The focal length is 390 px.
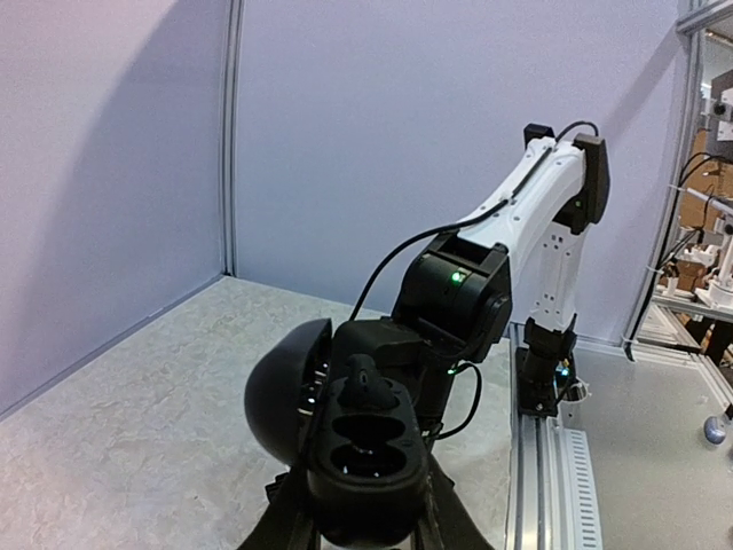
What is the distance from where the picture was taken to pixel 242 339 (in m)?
0.705

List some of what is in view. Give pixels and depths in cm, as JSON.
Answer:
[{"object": "black charging case", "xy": [367, 447], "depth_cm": 7.5}]

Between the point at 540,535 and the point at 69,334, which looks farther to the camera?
the point at 69,334

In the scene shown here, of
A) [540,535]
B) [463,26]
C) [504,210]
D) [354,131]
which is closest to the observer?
[504,210]

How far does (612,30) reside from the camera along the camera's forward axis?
1.862ft

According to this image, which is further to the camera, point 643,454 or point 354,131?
point 354,131

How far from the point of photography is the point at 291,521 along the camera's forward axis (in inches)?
2.43

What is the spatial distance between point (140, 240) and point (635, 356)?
43.51 inches

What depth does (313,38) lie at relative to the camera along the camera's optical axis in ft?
2.510

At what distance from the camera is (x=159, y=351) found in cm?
63.4

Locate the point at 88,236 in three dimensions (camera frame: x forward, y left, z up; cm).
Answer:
(57.7, 49.0, 5.8)

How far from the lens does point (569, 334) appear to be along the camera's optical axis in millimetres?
551

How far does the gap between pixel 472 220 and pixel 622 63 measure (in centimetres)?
62.1

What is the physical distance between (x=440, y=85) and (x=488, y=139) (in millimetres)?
147

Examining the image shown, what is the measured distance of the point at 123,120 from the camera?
23.31 inches

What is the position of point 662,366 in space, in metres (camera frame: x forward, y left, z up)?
(0.687, -0.679, -0.220)

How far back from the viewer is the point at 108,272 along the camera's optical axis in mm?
636

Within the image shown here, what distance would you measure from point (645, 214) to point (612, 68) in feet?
1.017
